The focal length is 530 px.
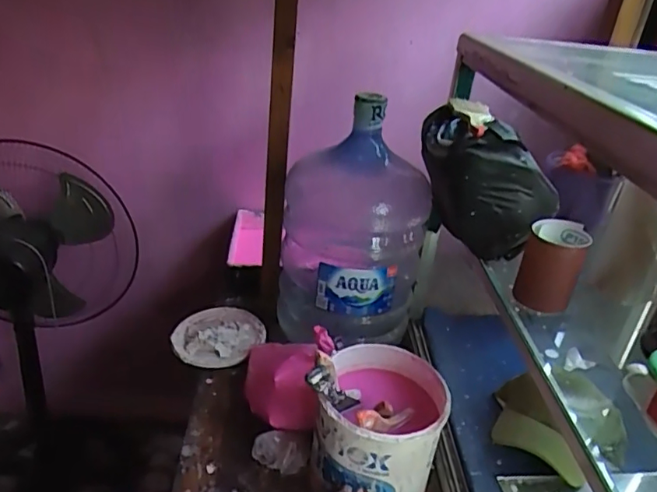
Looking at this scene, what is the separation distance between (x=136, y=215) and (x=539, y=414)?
1.76 metres

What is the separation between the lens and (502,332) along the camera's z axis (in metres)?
1.08

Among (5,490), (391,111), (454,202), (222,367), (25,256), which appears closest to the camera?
(454,202)

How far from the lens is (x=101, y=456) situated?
172.2 centimetres

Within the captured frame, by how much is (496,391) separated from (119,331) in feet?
4.27

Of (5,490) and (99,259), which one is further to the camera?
(5,490)

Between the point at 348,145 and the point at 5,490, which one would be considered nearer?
the point at 348,145

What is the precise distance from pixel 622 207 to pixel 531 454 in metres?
0.39

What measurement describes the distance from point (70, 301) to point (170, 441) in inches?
23.85

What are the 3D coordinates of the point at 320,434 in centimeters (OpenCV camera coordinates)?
(-1.1, 25.4, 72.2)

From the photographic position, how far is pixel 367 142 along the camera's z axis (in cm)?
91.0

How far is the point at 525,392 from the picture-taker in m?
0.89

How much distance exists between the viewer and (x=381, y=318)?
972 millimetres

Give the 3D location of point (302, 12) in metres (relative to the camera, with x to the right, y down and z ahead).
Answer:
(-0.051, -0.459, 1.049)

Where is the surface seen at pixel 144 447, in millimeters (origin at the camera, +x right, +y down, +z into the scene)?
(-601, 657, 1743)

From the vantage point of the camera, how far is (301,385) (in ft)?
2.69

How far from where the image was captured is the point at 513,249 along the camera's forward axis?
0.78 metres

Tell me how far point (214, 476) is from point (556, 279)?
56.3 cm

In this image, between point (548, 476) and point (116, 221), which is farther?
point (116, 221)

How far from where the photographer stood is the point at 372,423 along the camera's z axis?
66.1cm

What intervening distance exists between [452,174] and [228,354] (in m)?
0.56

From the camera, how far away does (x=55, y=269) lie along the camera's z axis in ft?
4.84

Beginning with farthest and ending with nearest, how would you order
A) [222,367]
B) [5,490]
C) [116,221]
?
[5,490] > [116,221] > [222,367]
